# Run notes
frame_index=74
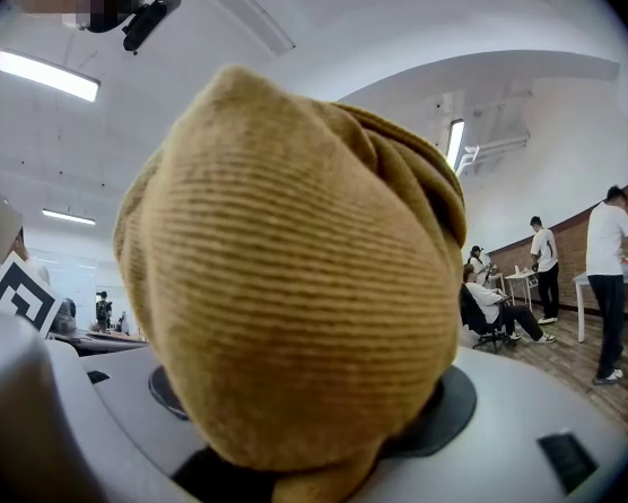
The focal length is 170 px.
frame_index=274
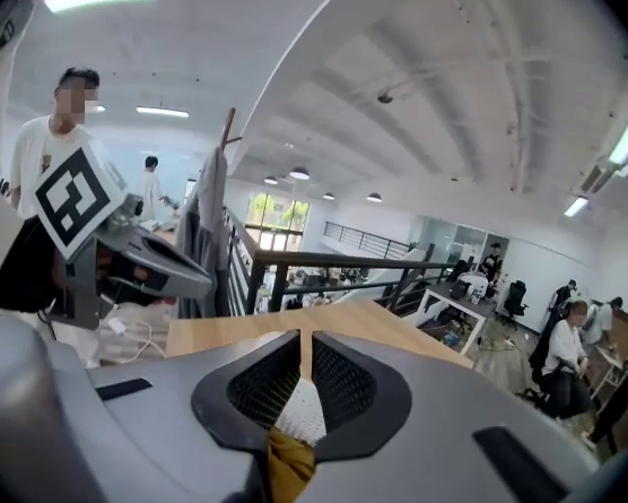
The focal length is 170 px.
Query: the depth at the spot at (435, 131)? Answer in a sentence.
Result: From where the picture was taken, the spot at (435, 131) is about 268.9 cm away.
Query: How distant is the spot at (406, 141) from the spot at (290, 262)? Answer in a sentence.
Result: From the spot at (290, 262) to the spot at (406, 141) it is 447.7 cm.
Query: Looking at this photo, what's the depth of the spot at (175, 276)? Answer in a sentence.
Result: The spot at (175, 276) has a depth from the camera of 13.0 cm.
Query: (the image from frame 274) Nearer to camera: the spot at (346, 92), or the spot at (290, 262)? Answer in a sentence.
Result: Comparing the spot at (346, 92) and the spot at (290, 262), the smaller distance from the camera belongs to the spot at (290, 262).
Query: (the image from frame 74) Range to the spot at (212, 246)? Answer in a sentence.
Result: Looking through the camera, the spot at (212, 246) is about 6.5 cm away.
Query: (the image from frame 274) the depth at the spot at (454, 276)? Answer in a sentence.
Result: Along the camera's viewing axis, the spot at (454, 276) is 254.5 cm out.
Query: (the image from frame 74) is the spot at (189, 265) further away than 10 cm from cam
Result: No
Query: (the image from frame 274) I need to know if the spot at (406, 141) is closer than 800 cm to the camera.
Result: Yes
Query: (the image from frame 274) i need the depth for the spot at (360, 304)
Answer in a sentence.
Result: Measured from the camera, the spot at (360, 304) is 110.0 cm away.
